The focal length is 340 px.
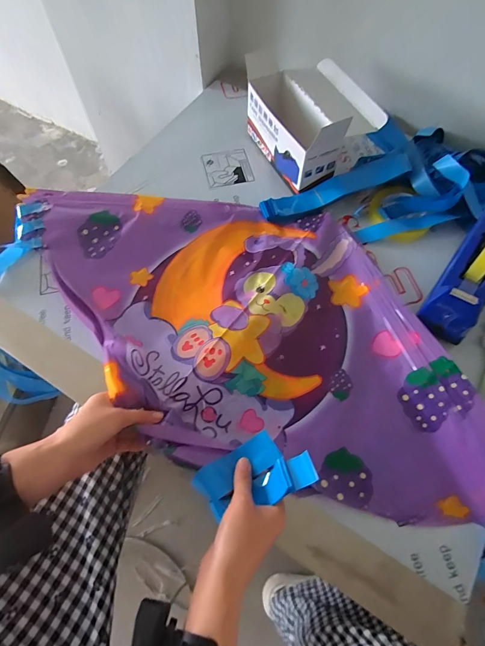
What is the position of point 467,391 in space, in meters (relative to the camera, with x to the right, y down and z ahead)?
(0.295, 0.089, 0.444)

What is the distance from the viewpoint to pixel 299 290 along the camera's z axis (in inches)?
21.12

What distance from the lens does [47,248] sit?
0.587 m

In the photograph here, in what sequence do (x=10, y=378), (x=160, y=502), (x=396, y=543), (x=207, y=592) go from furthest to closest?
(x=160, y=502)
(x=10, y=378)
(x=396, y=543)
(x=207, y=592)

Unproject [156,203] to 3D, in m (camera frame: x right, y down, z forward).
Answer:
(-0.156, -0.217, 0.615)

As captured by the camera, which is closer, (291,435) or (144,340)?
(291,435)

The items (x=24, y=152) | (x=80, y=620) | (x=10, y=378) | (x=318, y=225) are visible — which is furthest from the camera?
(x=24, y=152)

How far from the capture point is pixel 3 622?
1.090ft

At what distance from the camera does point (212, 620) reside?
11.10 inches

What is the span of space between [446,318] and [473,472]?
0.202 meters

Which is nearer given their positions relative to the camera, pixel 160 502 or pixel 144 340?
pixel 144 340

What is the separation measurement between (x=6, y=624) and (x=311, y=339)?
46.9 cm

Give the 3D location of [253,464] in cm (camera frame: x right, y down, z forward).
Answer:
(1.2, 16.6, 39.6)

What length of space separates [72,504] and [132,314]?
0.269m

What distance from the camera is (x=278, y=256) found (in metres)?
0.568

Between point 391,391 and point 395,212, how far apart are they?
1.124ft

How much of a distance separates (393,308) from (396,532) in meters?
0.304

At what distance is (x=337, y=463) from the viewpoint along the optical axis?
442mm

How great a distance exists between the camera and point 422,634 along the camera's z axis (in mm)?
368

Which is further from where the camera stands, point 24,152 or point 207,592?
point 24,152

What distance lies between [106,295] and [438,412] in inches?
20.79

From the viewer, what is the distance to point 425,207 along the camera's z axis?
1.989 ft

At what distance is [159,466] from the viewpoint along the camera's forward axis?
863 millimetres
